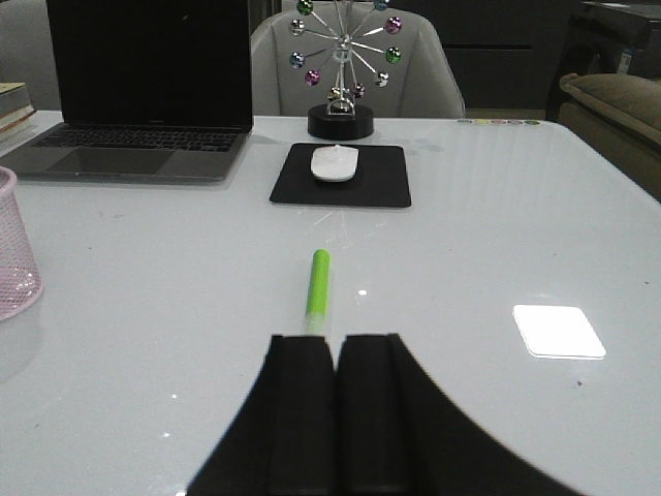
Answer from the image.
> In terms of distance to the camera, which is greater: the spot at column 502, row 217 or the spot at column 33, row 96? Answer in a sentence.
Measured from the camera, the farther of the spot at column 502, row 217 and the spot at column 33, row 96 is the spot at column 33, row 96.
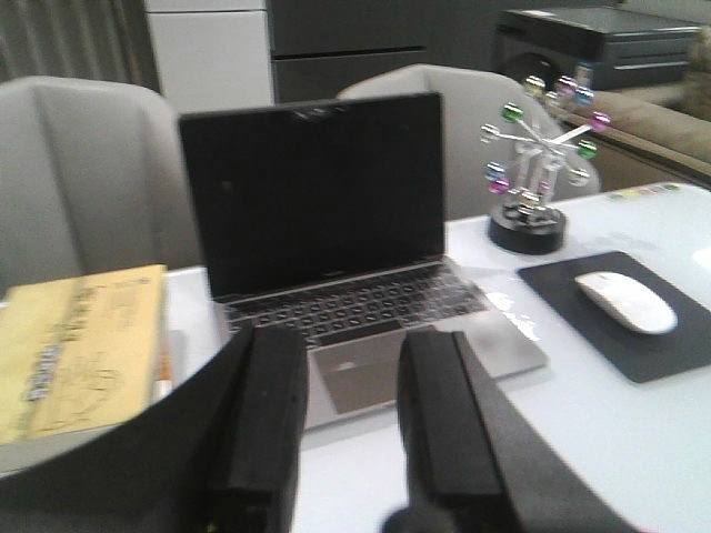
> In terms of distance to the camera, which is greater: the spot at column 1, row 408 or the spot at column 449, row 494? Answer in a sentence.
Measured from the camera, the farther of the spot at column 1, row 408 and the spot at column 449, row 494 is the spot at column 1, row 408.
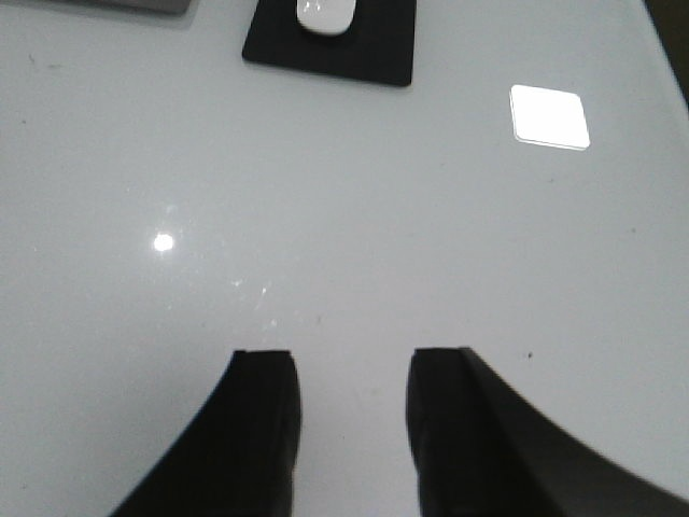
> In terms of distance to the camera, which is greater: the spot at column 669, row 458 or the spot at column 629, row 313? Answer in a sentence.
Measured from the camera, the farther of the spot at column 669, row 458 and the spot at column 629, row 313 is the spot at column 629, row 313.
